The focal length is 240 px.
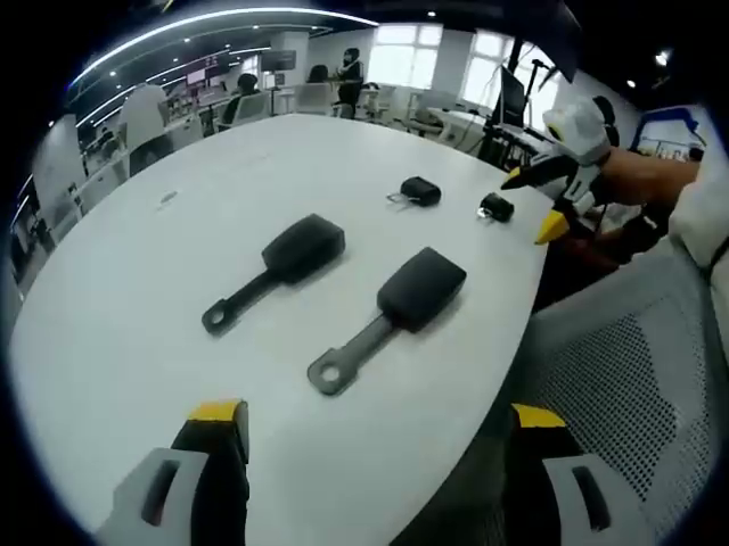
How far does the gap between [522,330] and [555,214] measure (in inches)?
5.99

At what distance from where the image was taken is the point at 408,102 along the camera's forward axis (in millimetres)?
2632

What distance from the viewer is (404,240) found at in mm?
263

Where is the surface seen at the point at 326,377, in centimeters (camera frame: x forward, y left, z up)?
(15.5, 3.2, -6.0)

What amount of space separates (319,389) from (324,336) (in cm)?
4.3

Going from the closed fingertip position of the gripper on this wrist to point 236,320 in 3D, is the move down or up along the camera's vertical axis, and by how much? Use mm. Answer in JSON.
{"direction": "up", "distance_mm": 34}

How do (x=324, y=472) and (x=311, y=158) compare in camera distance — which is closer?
(x=324, y=472)

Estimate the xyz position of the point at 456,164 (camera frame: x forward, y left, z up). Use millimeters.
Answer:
(474, -189, 288)

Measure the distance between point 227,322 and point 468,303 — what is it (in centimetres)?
21.5

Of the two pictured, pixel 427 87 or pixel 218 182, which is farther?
pixel 427 87

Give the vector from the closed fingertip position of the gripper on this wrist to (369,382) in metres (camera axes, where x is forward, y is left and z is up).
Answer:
(0.043, 0.006, -0.006)

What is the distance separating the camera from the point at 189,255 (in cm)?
20.7

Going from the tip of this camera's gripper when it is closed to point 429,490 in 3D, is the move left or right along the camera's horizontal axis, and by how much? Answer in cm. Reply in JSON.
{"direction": "right", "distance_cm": 3.3}

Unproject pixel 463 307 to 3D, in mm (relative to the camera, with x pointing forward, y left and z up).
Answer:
(212, -83, -16)

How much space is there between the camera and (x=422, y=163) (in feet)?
1.433

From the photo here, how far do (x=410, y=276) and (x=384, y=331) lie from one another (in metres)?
0.050

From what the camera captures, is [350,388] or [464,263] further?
[464,263]

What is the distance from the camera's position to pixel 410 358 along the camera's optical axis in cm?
17.5

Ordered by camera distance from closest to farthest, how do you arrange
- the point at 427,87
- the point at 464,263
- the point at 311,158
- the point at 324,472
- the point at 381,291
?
the point at 324,472 → the point at 381,291 → the point at 464,263 → the point at 311,158 → the point at 427,87

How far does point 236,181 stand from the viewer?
0.321 m

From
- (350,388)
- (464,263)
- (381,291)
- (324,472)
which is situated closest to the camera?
(324,472)

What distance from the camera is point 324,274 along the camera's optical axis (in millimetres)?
216

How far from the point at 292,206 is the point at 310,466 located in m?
0.279

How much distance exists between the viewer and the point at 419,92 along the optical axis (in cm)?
246.7

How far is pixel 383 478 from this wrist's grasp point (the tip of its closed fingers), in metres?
0.059

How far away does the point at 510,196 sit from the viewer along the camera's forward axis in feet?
1.359

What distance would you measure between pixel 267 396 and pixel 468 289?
0.202 metres
